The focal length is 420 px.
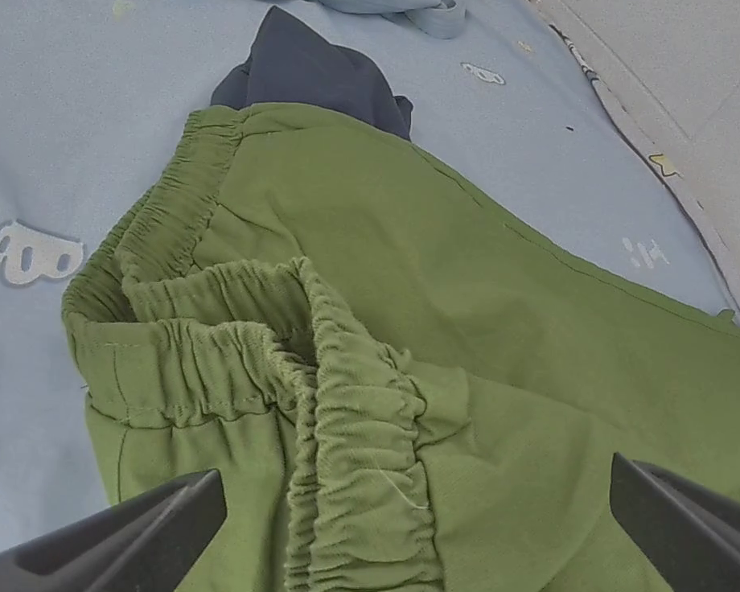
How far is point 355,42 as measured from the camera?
36.0cm

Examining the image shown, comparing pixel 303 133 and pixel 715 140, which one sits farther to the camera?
pixel 715 140

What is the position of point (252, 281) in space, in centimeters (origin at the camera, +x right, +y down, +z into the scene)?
(-3.5, -0.4, 12.1)

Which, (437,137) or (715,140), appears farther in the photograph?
(715,140)

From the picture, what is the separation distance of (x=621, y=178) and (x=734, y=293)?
0.16 m

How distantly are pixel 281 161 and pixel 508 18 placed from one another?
555 mm

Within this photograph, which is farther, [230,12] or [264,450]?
[230,12]

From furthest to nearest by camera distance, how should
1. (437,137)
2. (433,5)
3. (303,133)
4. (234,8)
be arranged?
(433,5) > (234,8) > (437,137) > (303,133)

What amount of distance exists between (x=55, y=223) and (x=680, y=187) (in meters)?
0.54

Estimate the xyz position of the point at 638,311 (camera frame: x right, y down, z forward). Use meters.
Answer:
(0.167, 0.012, 0.230)

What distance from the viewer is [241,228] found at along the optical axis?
183 mm

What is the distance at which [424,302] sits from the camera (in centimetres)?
17.1

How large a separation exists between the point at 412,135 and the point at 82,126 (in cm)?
22.6

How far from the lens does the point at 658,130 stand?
442 mm

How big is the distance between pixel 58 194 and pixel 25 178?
2.7 cm

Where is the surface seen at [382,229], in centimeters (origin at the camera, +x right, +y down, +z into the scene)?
(0.5, -2.9, 17.9)

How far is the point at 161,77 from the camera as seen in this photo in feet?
0.86

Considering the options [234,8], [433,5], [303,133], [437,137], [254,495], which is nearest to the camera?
[254,495]

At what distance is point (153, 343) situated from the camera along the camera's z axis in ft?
0.36

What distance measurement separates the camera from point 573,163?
1.145 feet

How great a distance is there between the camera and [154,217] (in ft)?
0.55

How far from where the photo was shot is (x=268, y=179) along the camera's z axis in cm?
18.9

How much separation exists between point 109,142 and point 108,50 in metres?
0.12
